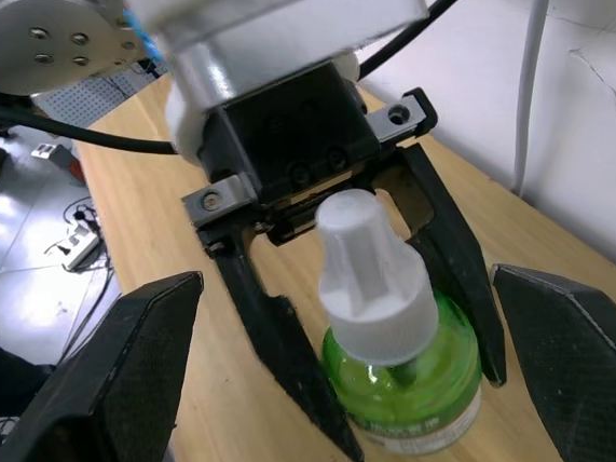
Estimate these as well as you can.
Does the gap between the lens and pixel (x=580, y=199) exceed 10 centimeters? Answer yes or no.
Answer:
yes
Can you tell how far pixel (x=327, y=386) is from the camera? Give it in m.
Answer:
0.111 meters
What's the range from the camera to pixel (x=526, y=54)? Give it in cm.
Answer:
23.7 centimeters
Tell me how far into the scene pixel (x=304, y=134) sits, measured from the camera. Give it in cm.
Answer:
11.3 centimeters
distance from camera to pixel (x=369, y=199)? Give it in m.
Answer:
0.095 meters
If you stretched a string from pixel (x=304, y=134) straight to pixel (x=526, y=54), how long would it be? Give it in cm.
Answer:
19.2 centimeters
